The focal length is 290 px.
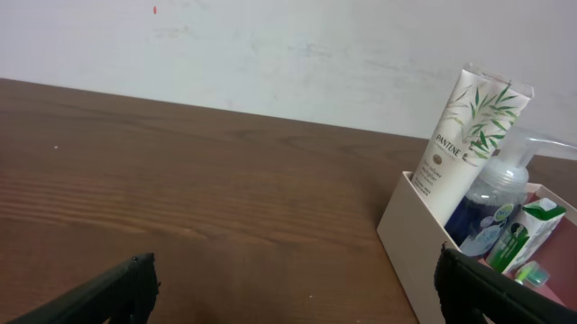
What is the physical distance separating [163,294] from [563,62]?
791 mm

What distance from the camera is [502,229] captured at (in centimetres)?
32.0

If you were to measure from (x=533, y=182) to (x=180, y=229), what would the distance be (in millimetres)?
650

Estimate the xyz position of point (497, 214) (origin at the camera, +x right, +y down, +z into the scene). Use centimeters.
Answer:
(21.3, 5.4, 30.1)

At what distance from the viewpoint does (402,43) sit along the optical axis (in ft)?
1.80

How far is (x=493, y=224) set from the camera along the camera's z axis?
308 millimetres

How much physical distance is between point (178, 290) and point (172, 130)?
0.31 m

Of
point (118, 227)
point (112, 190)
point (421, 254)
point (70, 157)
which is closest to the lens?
point (421, 254)

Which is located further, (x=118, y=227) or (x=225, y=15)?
(x=225, y=15)

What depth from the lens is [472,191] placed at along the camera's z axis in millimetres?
296

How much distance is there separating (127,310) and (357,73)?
0.57 meters

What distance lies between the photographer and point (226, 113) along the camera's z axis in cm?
59.0

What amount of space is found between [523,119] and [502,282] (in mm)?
747

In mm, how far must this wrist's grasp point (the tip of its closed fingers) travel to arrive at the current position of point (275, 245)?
235

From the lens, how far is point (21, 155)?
0.37 meters

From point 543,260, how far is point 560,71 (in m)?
0.46

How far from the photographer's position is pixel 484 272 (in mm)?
74

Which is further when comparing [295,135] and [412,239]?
[295,135]

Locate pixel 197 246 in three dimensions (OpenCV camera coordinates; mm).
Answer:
(-97, 87, 303)

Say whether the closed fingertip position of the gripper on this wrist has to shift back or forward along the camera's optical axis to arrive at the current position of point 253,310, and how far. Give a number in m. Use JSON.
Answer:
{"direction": "forward", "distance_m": 0.160}

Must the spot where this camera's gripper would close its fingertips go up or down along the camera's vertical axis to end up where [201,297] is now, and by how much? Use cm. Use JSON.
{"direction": "down", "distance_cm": 8.5}

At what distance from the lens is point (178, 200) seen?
0.36m

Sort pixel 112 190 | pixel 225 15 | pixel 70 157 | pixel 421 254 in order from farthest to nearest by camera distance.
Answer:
pixel 225 15 → pixel 70 157 → pixel 112 190 → pixel 421 254

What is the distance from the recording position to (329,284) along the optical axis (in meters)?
0.29

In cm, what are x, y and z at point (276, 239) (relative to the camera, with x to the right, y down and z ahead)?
(-1.7, 8.7, 33.0)

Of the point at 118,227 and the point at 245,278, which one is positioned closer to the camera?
the point at 245,278

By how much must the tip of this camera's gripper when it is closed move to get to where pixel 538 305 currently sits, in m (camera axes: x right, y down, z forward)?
(0.052, -0.004, -0.036)
